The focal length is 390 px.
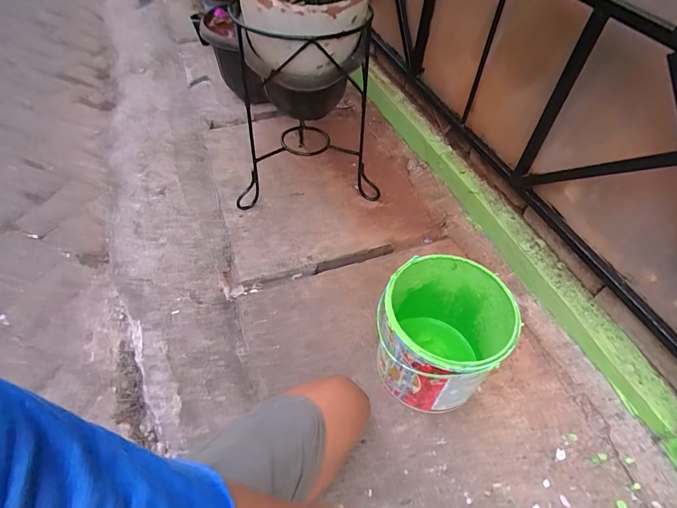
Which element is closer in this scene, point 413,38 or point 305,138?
point 413,38

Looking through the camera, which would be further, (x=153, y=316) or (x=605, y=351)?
(x=153, y=316)

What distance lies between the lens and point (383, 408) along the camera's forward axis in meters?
0.633

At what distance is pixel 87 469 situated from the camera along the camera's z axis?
0.519ft

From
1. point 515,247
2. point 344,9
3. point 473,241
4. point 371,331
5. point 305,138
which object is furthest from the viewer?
point 305,138

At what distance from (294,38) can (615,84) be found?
50.7cm

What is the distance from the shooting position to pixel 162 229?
0.946m

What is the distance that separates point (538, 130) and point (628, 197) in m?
0.198

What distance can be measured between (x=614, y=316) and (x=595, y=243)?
13.3cm

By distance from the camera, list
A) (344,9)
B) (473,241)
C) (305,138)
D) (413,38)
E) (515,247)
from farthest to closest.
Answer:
(305,138), (413,38), (473,241), (515,247), (344,9)

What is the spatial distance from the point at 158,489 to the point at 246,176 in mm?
913

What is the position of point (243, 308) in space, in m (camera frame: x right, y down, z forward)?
(-0.187, 0.109, 0.765)

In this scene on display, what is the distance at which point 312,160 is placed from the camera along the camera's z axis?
1.052 metres

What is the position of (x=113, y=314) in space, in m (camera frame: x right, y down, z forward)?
(-0.500, 0.136, 0.862)

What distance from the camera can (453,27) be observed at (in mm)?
905

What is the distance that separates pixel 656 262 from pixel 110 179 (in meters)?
1.312

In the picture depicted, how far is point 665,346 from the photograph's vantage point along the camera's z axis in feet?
1.997

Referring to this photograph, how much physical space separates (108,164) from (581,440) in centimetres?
136.3

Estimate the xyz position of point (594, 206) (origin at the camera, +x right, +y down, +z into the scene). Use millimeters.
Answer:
(447, -83, 675)

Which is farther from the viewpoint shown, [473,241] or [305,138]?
[305,138]

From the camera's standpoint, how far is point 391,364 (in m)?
0.604

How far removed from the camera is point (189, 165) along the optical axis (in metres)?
1.081

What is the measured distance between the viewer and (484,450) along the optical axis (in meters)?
0.603
